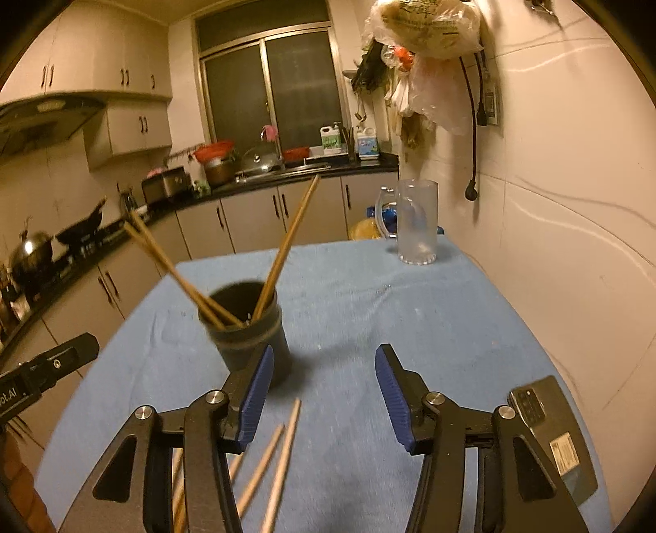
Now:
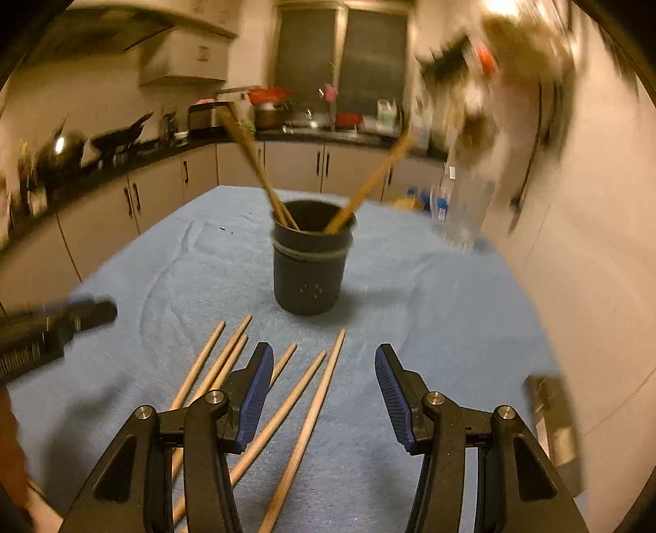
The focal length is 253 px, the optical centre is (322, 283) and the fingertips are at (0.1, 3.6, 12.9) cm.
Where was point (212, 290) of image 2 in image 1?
[182, 384]
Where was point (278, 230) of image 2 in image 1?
[212, 330]
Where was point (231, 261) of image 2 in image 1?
[194, 348]
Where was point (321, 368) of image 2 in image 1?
[281, 441]
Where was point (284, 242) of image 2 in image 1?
[222, 339]
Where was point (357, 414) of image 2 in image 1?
[322, 477]
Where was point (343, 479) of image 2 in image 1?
out of view
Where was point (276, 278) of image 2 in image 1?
[227, 366]
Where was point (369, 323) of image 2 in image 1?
[325, 384]
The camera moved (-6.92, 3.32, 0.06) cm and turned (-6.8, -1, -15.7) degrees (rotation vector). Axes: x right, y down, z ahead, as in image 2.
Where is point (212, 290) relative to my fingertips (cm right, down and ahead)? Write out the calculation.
In image 1: (182, 384)
Lens distortion: too large to triangulate
Depth ≈ 28.7 cm
Right of the camera ≈ -13.4 cm
Down from the camera ≈ 1.0 cm
From the fingertips = (right, down, depth) - fingertips = (-13.4, 1.0, 28.7) - (0.1, 3.6, 12.9) = (-13.5, -2.6, 15.8) cm
Between the fingers? no
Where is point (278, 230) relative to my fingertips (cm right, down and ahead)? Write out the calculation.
In image 1: (212, 330)
Lens distortion: too large to triangulate
Depth ≈ 22.0 cm
Right of the camera = (x - centre x) · depth / focal length = (278 - 322) · 22.0 / 253 = -3.8 cm
Down from the camera = (y - centre y) · depth / focal length = (230 - 283) · 22.0 / 253 = -4.6 cm
From the fingertips = (right, down, depth) - fingertips = (-3.8, -4.6, 22.0) - (0.1, 3.6, 12.9) = (-3.9, -8.2, 9.1) cm
Between the fingers? no
